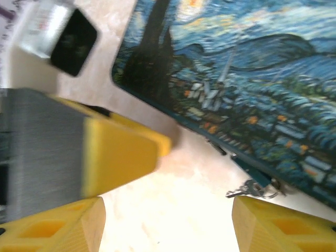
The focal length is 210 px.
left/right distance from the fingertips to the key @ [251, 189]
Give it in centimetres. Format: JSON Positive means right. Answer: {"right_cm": 6}
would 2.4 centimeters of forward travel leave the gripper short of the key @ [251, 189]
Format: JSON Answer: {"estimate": true}
